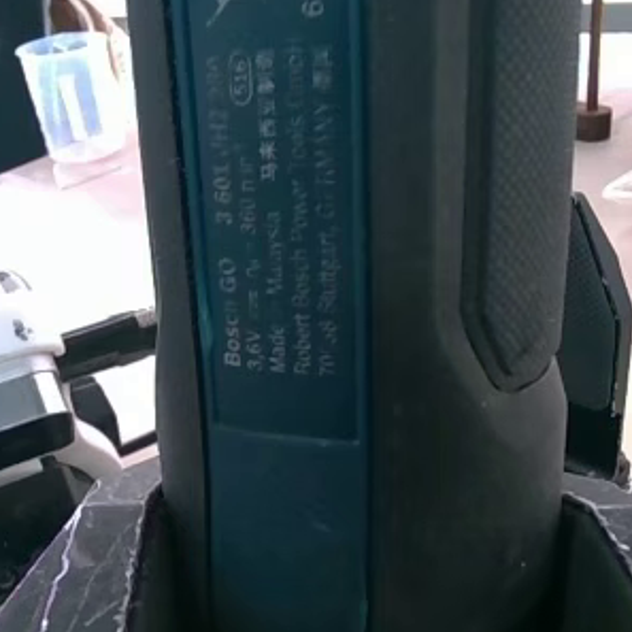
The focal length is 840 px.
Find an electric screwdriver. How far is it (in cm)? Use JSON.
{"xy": [356, 50], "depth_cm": 5.8}
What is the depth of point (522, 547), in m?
0.073
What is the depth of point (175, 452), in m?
0.073
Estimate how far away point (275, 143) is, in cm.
6.1
